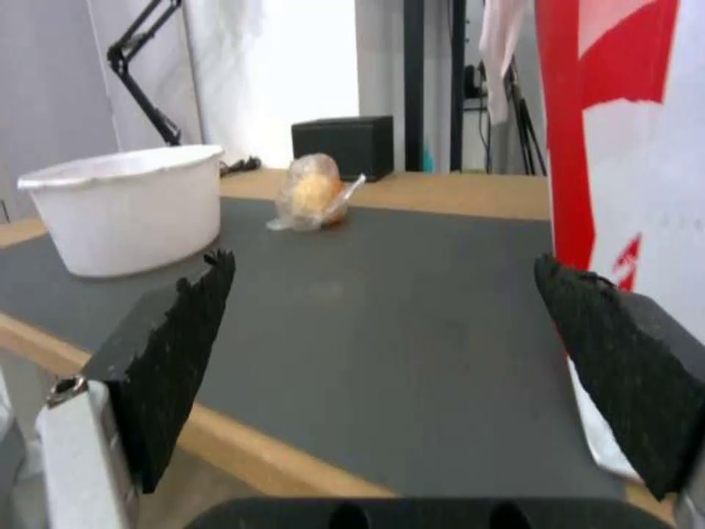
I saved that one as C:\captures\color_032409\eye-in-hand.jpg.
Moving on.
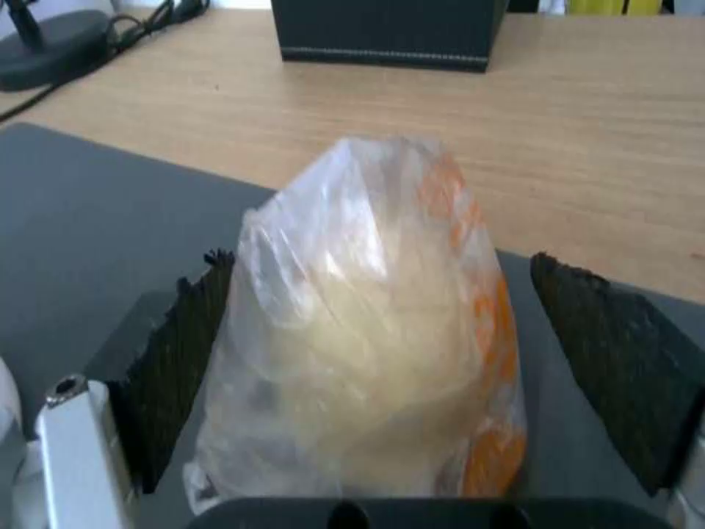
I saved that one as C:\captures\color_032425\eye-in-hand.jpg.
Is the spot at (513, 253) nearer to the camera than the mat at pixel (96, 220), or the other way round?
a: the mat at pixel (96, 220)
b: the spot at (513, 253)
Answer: b
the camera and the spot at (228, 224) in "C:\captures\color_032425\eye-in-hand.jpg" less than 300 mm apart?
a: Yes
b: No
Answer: a
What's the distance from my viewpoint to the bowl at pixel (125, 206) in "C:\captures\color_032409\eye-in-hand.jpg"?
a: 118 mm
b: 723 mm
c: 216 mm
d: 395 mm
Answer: d
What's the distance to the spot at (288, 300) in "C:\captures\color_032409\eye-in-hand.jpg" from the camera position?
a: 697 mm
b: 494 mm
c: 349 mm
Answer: c
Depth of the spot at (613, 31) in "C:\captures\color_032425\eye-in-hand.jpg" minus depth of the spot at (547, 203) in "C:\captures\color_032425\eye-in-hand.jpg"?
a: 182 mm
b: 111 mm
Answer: b
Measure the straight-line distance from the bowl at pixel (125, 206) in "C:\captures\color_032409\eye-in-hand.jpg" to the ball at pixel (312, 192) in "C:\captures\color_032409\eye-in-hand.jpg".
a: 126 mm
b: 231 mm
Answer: b
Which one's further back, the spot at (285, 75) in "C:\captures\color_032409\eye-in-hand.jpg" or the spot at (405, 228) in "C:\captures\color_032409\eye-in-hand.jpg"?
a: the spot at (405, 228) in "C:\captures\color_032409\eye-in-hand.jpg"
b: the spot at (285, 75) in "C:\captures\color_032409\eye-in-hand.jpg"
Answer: b
